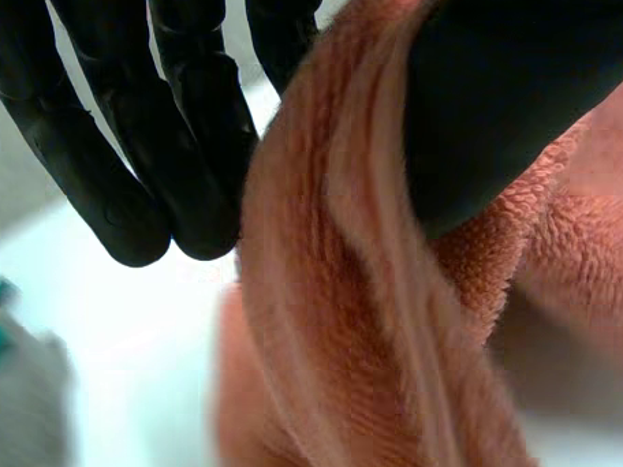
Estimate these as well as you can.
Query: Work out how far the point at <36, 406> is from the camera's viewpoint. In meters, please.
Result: about 0.306m
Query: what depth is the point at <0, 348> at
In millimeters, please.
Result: about 341mm
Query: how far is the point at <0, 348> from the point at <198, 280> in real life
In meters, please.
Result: about 0.143m
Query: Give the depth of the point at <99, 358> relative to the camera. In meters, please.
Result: about 0.357m
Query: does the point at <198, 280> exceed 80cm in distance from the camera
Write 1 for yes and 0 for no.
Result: 0
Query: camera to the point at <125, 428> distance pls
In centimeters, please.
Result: about 29.7cm
